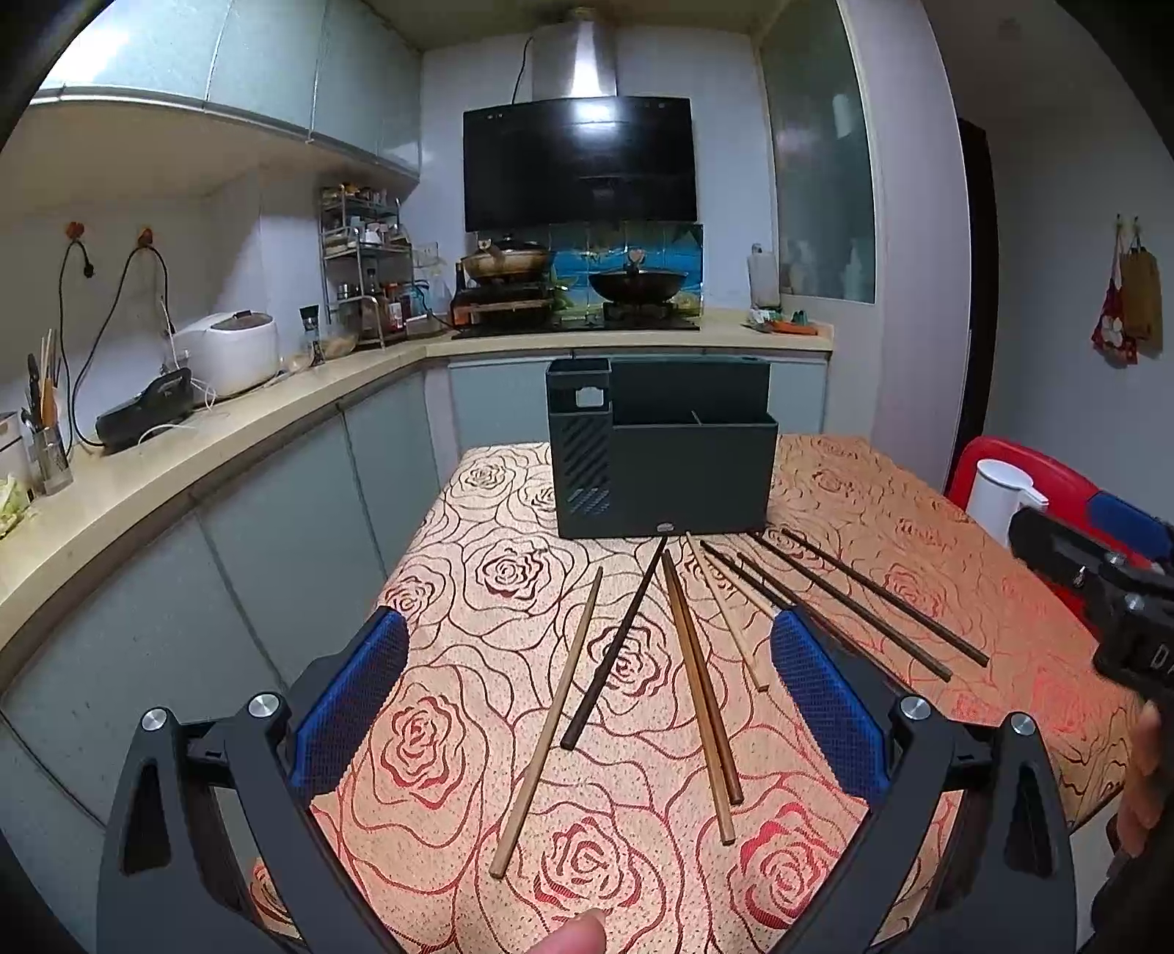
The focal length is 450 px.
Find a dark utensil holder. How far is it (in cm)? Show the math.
Pixel: (658, 445)
Edge pixels: (551, 449), (776, 441)
Size in pixels = √((776 − 551)² + (449 − 441)²) = 225 px
Actual size ≈ 20.8 cm
Depth = focal length × actual size / size in pixels = 450 × 20.8 / 225 = 41.6 cm
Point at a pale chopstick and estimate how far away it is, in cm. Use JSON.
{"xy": [703, 561], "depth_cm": 39.0}
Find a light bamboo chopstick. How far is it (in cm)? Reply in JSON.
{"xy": [666, 561], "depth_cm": 39.4}
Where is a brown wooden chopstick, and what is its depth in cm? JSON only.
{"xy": [907, 607], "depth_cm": 29.8}
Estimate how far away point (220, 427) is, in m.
0.570
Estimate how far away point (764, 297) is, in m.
1.514
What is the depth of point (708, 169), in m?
1.394
